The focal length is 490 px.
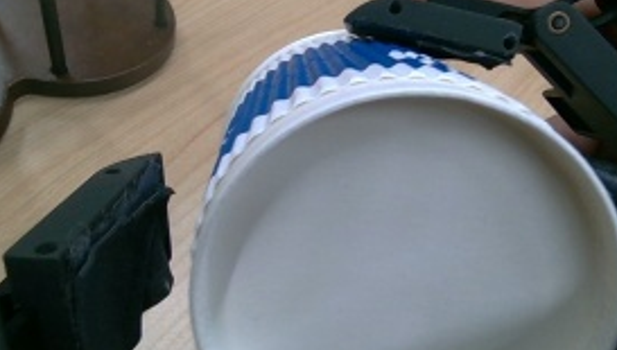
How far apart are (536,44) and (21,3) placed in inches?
10.60

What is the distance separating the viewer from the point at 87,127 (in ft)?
0.79

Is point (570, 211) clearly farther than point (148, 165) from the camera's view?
No

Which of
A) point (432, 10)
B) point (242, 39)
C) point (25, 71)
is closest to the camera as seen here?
point (432, 10)

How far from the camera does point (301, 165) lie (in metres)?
0.06

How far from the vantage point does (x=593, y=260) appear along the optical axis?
2.70 inches

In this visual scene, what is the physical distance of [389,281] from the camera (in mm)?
67

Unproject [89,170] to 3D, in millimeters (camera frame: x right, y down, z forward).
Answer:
(-101, -2, 226)

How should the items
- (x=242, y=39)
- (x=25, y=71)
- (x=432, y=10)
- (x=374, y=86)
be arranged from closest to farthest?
(x=374, y=86)
(x=432, y=10)
(x=25, y=71)
(x=242, y=39)

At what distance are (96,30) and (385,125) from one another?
250 mm

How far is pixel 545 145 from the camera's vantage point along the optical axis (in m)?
0.06

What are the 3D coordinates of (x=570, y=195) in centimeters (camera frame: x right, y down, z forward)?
(3.7, 0.3, 6.8)

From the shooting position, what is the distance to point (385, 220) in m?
0.07

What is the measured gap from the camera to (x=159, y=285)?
0.352 ft

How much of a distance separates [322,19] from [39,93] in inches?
7.28

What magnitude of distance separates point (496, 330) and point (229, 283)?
3.8cm

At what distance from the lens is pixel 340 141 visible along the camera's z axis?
6.0 cm

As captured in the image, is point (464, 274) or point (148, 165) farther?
point (148, 165)

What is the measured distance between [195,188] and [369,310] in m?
0.18

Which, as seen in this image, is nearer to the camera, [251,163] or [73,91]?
[251,163]

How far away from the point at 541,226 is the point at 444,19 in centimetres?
5.0

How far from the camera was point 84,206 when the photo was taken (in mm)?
88

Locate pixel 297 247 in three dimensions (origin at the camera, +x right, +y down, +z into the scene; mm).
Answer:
(-1, 10, 65)
